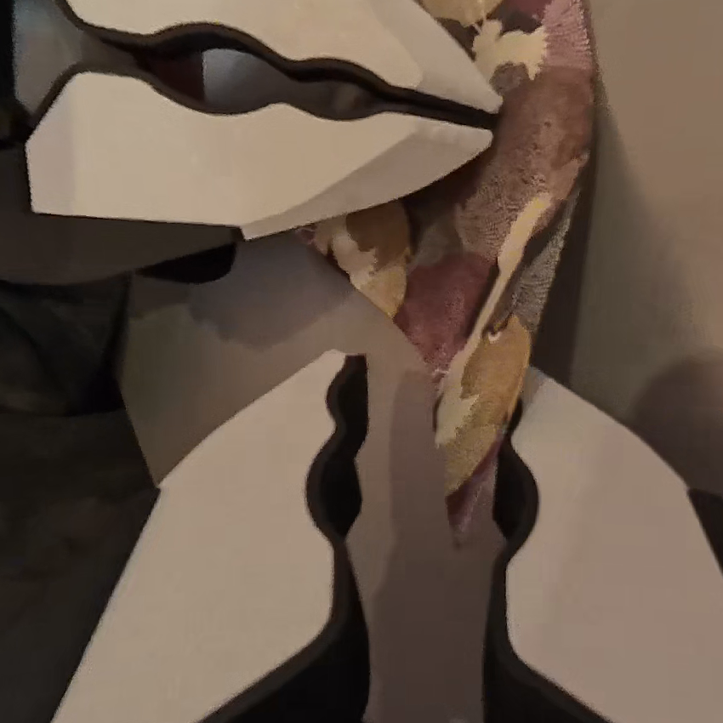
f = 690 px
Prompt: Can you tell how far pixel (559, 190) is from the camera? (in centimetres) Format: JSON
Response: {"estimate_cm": 13.2}

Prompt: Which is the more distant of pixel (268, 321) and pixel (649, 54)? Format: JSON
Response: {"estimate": "pixel (268, 321)"}

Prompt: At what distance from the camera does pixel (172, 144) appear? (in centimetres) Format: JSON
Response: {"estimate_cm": 14.3}

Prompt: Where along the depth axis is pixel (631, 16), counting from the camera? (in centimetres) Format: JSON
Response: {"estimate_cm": 12.8}

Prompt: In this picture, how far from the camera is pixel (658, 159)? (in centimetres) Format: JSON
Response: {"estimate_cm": 12.1}

